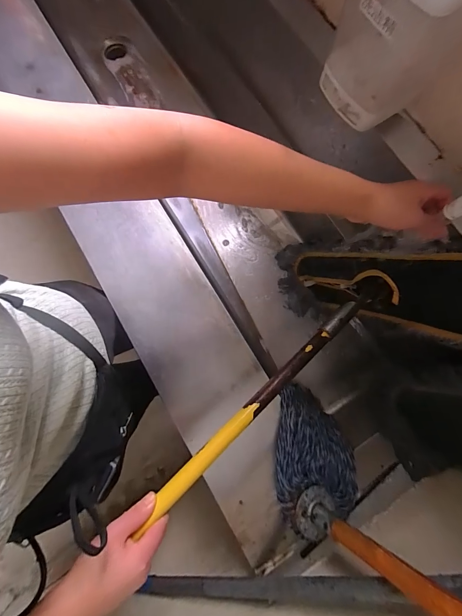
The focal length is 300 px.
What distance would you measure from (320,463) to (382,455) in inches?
5.32

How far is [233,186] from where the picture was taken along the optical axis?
11.47 inches

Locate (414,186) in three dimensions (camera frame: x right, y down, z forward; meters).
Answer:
(0.220, -0.150, 0.339)

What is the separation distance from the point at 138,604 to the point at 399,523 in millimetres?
603

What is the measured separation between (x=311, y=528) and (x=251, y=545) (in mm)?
127

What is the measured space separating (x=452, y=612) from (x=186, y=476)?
1.009 ft

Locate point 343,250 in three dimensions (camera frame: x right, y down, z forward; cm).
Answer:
(24.2, -13.3, 63.1)

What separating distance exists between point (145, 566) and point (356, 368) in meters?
0.64

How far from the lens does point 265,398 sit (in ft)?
1.62

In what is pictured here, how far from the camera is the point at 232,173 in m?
0.28

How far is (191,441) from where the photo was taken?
617mm

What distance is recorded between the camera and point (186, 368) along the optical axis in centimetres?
63.4

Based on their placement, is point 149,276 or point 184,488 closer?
point 184,488

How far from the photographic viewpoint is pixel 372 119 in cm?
36.7

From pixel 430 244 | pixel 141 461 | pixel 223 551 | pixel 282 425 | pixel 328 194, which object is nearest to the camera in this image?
pixel 328 194

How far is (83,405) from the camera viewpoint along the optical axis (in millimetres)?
405

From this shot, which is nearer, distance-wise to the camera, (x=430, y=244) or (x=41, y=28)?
(x=430, y=244)

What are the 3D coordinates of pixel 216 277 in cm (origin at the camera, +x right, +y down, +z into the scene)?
(-4.0, -9.8, 81.2)

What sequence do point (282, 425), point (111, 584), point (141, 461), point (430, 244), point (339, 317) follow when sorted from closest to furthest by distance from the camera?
point (111, 584), point (430, 244), point (339, 317), point (282, 425), point (141, 461)

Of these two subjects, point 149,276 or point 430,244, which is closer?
point 430,244

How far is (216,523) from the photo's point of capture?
0.83 meters

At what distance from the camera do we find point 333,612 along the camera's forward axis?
514 millimetres

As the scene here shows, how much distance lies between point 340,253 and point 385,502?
471 millimetres
